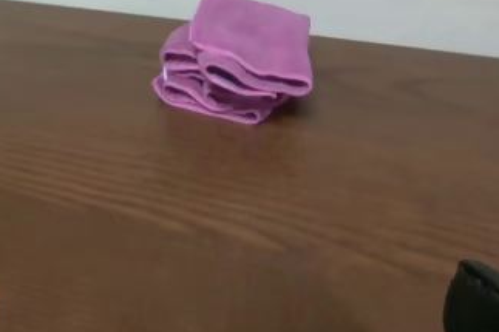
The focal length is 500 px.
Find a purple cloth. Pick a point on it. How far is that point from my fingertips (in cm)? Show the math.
Where the fingertips would meet: pixel (207, 285), depth ≈ 9.5 cm
Purple cloth: pixel (234, 54), depth ≈ 41.3 cm
Ahead = object depth − fingertip depth = 41.3 − 9.5 = 31.8 cm
Right of the fingertips ≈ 1.8 cm
Down from the fingertips ≈ -7.7 cm
Distance = √(ahead² + right² + down²) = √(31.8² + 1.8² + (-7.7)²) = 32.8 cm
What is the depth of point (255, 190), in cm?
36.9
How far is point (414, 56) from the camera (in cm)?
57.0
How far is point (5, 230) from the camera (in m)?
0.330
